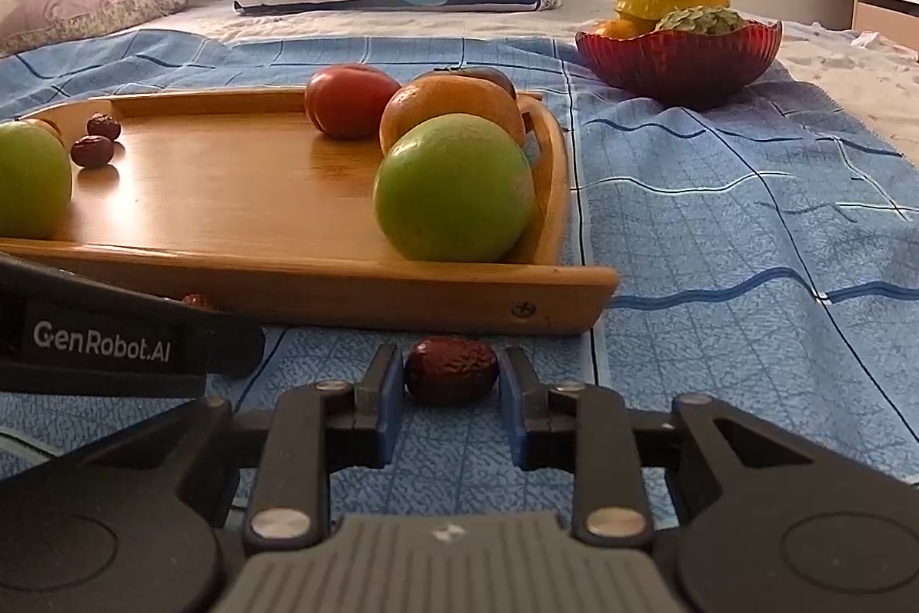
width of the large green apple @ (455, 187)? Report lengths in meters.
0.056 m.

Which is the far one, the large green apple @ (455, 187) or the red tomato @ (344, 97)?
The red tomato.

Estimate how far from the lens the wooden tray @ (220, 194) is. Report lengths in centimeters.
28.0 cm.

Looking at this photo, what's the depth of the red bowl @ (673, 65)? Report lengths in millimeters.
465 mm.

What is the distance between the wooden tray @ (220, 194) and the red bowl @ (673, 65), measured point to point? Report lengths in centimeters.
38.4 cm.

